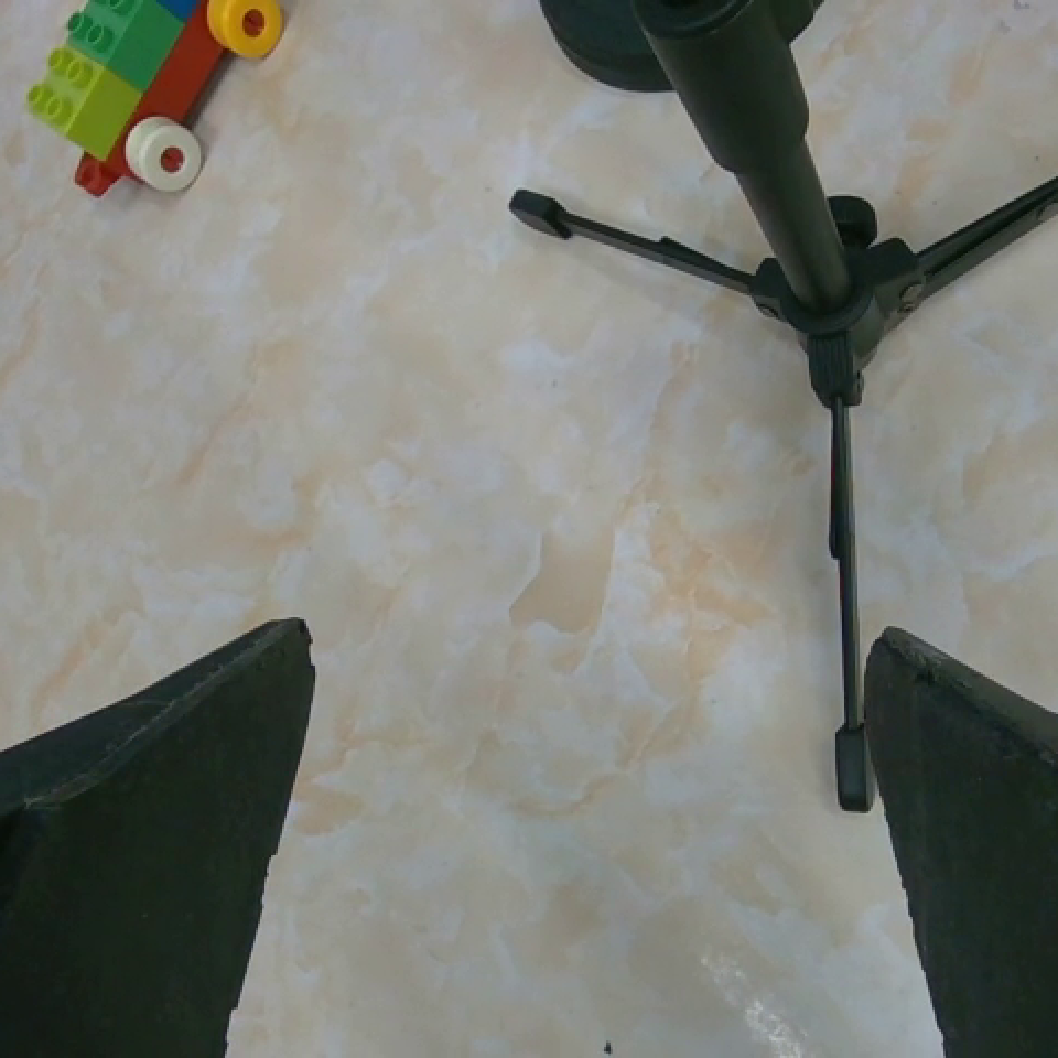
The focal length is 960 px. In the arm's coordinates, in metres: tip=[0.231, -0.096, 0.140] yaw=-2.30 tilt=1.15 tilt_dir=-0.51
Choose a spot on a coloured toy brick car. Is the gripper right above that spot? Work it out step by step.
Coloured toy brick car: at (117, 93)
Spot straight below the gripper: (781, 695)
Offset right in the image ≈ -0.240 m
Offset up in the image ≈ 0.235 m
Image right, in the arm's axes = (cos(yaw), sin(yaw)) = (cos(-2.30), sin(-2.30)) = (-0.666, -0.746)
Image up, in the arm's axes = (-sin(yaw), cos(yaw)) = (0.746, -0.666)
Move = offset right × image right + offset up × image up = -0.240 × (-0.666, -0.746) + 0.235 × (0.746, -0.666) = (0.335, 0.023) m
Goal = tip + move = (0.231, -0.096) + (0.335, 0.023) = (0.566, -0.073) m
Distance to move = √(0.335² + 0.023²) = 0.336 m
Lined up (within 0.02 m)? 0.336 ≥ 0.02, so no
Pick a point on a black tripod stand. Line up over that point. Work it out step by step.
Black tripod stand: at (845, 285)
Spot straight below the gripper: (781, 695)
Offset right in the image ≈ 0.033 m
Offset up in the image ≈ 0.091 m
Image right, in the arm's axes = (cos(yaw), sin(yaw)) = (cos(-2.30), sin(-2.30)) = (-0.666, -0.746)
Image up, in the arm's axes = (-sin(yaw), cos(yaw)) = (0.746, -0.666)
Move = offset right × image right + offset up × image up = 0.033 × (-0.666, -0.746) + 0.091 × (0.746, -0.666) = (0.046, -0.085) m
Goal = tip + move = (0.231, -0.096) + (0.046, -0.085) = (0.277, -0.181) m
Distance to move = √(0.046² + (-0.085)²) = 0.097 m
Lined up before the move (within 0.02 m)? 0.097 ≥ 0.02, so no
